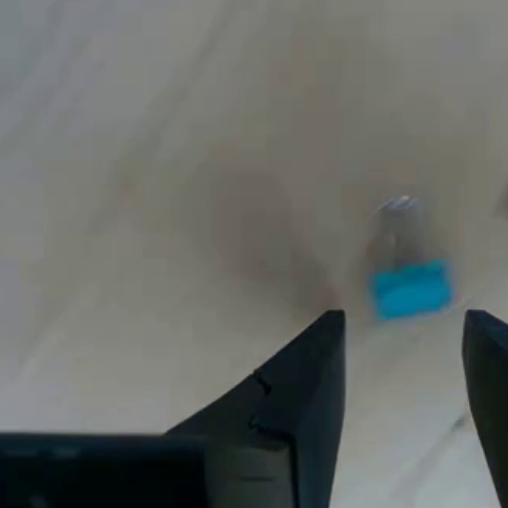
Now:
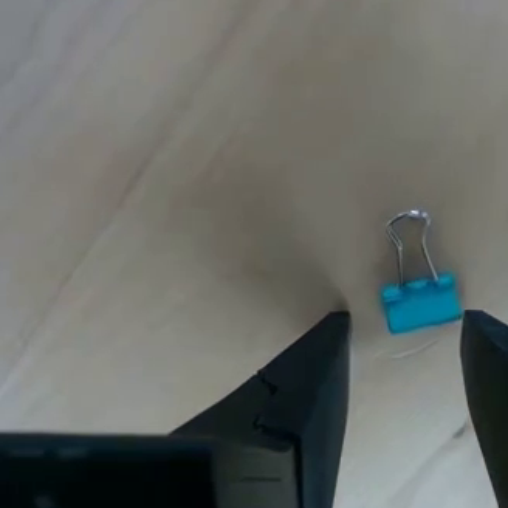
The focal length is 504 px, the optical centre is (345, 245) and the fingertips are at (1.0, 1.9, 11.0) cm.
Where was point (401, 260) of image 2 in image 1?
[393, 248]
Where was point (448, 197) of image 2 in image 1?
[434, 184]
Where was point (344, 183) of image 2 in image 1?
[332, 172]
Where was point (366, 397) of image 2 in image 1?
[362, 388]
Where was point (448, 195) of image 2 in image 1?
[434, 183]
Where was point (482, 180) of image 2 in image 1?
[467, 166]
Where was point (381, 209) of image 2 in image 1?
[370, 198]
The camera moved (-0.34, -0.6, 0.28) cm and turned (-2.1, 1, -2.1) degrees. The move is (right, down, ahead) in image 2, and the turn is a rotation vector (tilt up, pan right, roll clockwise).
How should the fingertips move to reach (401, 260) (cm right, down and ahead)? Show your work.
Match in image 1: (393, 248)
Lens distortion: small
With the camera's turn undone = (393, 248) rotated by (2.1, -1, 2.1) degrees = (384, 231)
Disparity in y = 231 - 260 = -29 px
Pixels from centre = 231 - 245 = -14 px
Depth = (focal length * move down - pixels from centre * move ahead) / disparity = (504 * (-0.6) - (-14) * 0.28) / (-29) = (-302.4 - (-3.92)) / (-29) = -298.48 / (-29) = 10.3 cm
Right of the camera = (x - centre x) * depth / focal length = (401 - 345) * 10.3 / 504 = 1.1 cm
Down from the camera = (y - centre y) * depth / focal length = (260 - 245) * 10.3 / 504 = 0.3 cm
From the fingertips = (right, down, depth) - fingertips = (1.1, 0.3, 10.3) - (1.0, 1.9, 11.0) = (0.1, -1.6, -0.7) cm
Would closing now pinch that exact spot? maybe
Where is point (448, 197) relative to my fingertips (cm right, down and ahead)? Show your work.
Match in image 1: (434, 184)
Lens distortion: small
With the camera's turn undone = (434, 184) rotated by (2.1, -1, 2.1) degrees = (428, 169)
Disparity in y = 169 - 197 = -28 px
Pixels from centre = 169 - 245 = -76 px
Depth = (focal length * move down - pixels from centre * move ahead) / disparity = (504 * (-0.6) - (-76) * 0.28) / (-28) = (-302.4 - (-21.28)) / (-28) = -281.12 / (-28) = 10.0 cm
Right of the camera = (x - centre x) * depth / focal length = (448 - 345) * 10.0 / 504 = 2.0 cm
Down from the camera = (y - centre y) * depth / focal length = (197 - 245) * 10.0 / 504 = -1.0 cm
From the fingertips = (right, down, depth) - fingertips = (2.0, -1.0, 10.0) - (1.0, 1.9, 11.0) = (1.0, -2.9, -1.0) cm
Would closing now pinch that exact spot? no
